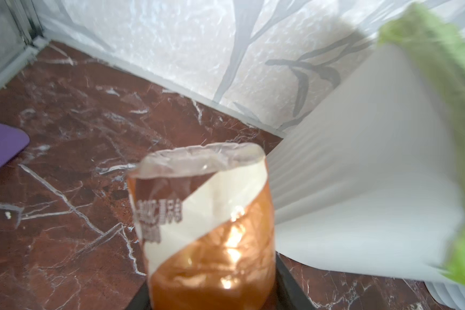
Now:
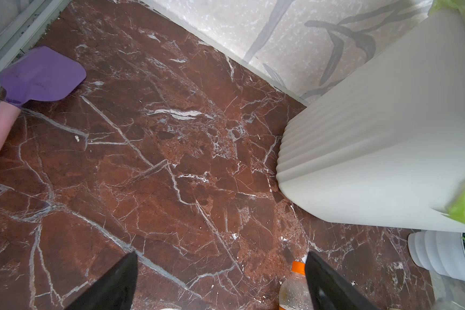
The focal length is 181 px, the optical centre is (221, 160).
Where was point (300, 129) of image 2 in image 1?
[272, 168]
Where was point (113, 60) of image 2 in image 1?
[64, 121]
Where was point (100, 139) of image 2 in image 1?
[37, 211]
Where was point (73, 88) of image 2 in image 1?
[9, 158]
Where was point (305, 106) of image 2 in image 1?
[281, 139]
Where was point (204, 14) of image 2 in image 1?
[167, 64]
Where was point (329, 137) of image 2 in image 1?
[298, 180]
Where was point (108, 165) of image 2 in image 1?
[45, 242]
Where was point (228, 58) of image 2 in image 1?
[195, 102]
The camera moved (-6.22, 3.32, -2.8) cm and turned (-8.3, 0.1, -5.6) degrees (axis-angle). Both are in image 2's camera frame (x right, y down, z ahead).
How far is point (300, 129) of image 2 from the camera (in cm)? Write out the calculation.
Same point in image 1: (272, 168)
Lens distortion: small
Without the rotation = (272, 168) rotated by (8.3, -0.1, 5.6) degrees = (272, 147)
Shift in x = 272 - 300 = -28 px
Pixels from centre = 272 - 221 = 51 px
Depth = (focal length * move right - pixels from centre * move ahead) / shift = (181 * (-6.22) - 51 * (-2.8)) / (-28) = (-1125.82 - (-142.8)) / (-28) = -983.02 / (-28) = 35.1 cm
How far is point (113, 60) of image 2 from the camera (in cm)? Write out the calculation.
Same point in image 1: (64, 121)
Lens distortion: small, but non-square pixels can throw off triangulation
Depth: about 30.5 cm
